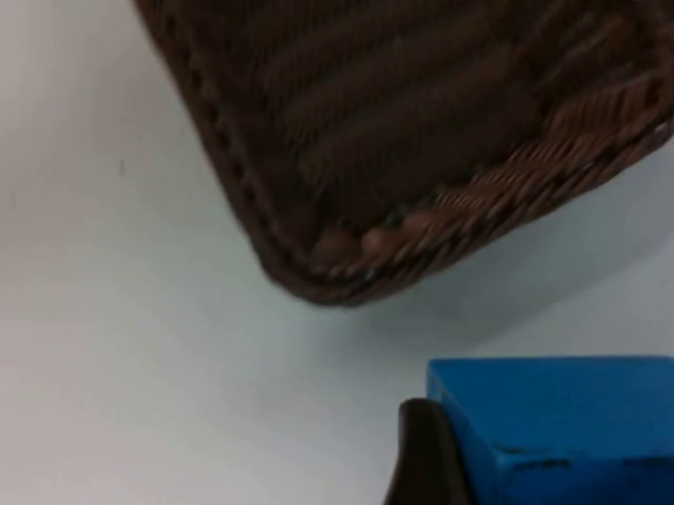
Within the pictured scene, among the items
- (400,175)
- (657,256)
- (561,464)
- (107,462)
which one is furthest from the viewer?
(657,256)

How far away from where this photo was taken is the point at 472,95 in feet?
1.005

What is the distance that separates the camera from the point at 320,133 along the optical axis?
0.293 m

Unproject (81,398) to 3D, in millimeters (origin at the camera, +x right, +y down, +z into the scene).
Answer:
(-108, 54, 274)

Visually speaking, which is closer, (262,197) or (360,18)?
(262,197)

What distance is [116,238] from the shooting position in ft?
0.943

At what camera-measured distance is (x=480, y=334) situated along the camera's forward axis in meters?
0.303

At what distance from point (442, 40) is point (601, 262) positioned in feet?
0.435

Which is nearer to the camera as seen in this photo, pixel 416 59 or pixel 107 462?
pixel 107 462

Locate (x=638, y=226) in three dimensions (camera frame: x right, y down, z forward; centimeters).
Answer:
(15.1, -2.2, 32.2)

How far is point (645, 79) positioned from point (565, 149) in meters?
0.043

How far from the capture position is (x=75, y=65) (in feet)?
0.973

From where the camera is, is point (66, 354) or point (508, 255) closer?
point (66, 354)

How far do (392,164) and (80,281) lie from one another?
0.148 m

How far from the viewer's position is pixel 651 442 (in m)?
0.085

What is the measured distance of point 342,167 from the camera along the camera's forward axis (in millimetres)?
291

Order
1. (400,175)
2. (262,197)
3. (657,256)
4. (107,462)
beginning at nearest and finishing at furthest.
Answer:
1. (262,197)
2. (107,462)
3. (400,175)
4. (657,256)

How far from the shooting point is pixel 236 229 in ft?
0.969

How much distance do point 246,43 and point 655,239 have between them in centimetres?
22.0

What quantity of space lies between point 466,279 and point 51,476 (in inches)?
7.90

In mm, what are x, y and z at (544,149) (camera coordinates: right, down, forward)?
(92, -53, 284)

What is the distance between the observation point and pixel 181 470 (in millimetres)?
275

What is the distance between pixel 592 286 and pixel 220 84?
7.79 inches
